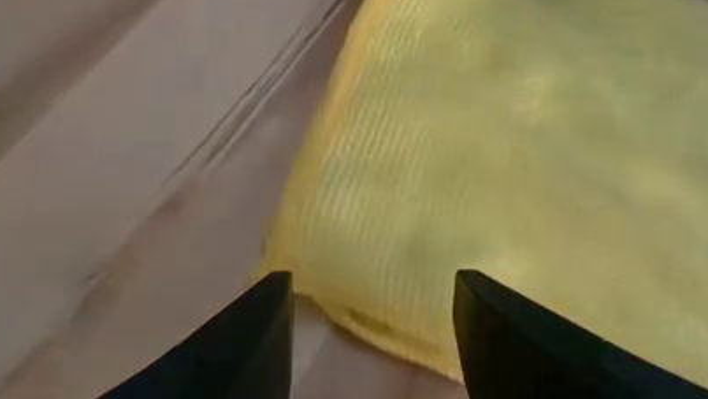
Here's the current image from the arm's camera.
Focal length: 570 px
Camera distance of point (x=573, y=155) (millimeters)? About 154 mm.
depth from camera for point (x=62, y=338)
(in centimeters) About 11.3 cm.
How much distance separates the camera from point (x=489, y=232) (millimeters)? About 139 mm.
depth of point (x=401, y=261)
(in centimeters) About 13.1 cm.
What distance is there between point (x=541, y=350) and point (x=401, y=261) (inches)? About 2.3 in.
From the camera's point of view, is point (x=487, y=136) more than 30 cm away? No.
